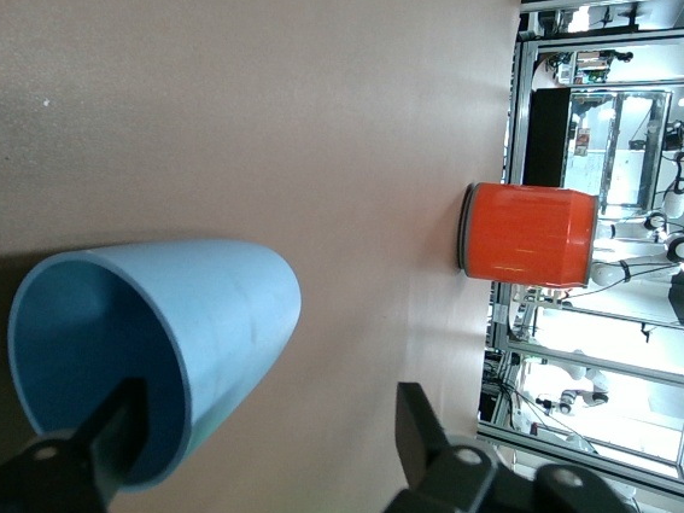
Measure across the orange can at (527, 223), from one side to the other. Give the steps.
Physical span ~ 16.4 cm
Edge pixels: (521, 284), (531, 187)
Apparent span = sqrt((531 - 521)**2 + (284 - 187)**2) = 98 px
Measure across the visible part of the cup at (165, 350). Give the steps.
Physical span ~ 7.5 cm
Edge pixels: (62, 254), (231, 412)
Apparent span = sqrt((231 - 62)**2 + (412 - 254)**2) = 231 px
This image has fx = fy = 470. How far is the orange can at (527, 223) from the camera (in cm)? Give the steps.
Depth = focal length * physical span / apparent span = 470 * 16.4 / 98 = 78.7 cm
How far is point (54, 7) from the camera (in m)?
0.16
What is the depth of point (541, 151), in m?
1.68
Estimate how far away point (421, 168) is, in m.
0.57
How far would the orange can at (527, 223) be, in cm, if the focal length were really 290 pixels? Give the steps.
Depth = focal length * physical span / apparent span = 290 * 16.4 / 98 = 48.5 cm
